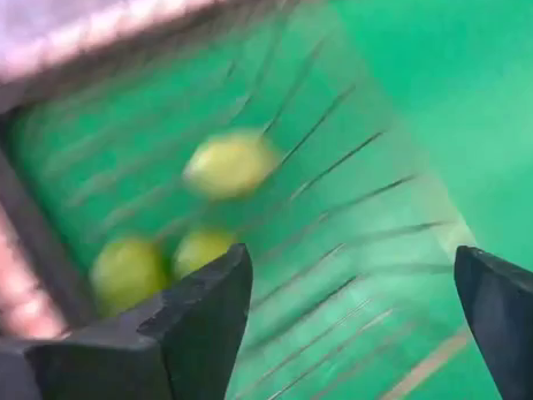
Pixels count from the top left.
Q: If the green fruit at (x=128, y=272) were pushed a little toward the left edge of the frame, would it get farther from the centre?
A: Yes.
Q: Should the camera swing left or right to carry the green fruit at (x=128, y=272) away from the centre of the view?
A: Right.
